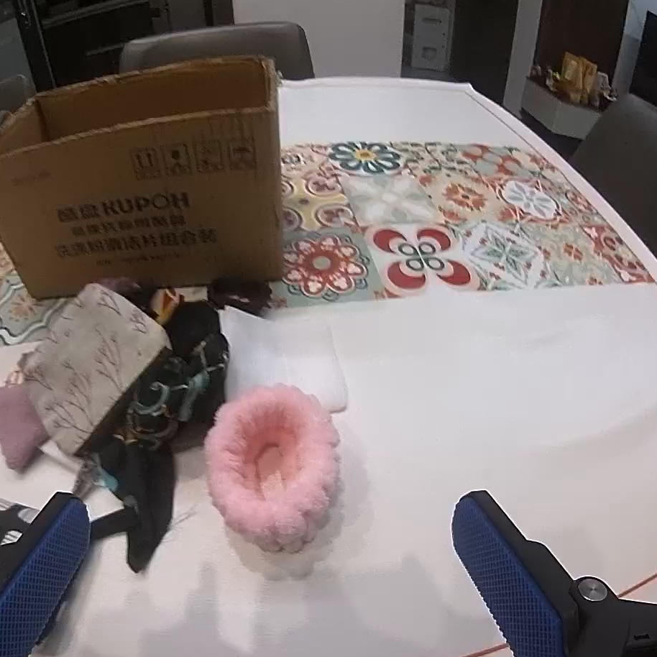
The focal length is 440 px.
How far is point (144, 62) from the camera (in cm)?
68.5
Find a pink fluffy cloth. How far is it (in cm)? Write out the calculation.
Position in the image: (269, 446)
Edge pixels: (207, 470), (337, 467)
Size in pixels = √((337 − 207)² + (470 − 467)²) = 130 px
Physical size ≈ 6.6 cm
Depth = focal length × physical size / size in pixels = 440 × 6.6 / 130 = 22.3 cm
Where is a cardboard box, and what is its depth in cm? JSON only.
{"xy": [149, 177], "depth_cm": 27.3}
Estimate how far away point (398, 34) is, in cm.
120.8
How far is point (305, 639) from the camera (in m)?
0.204
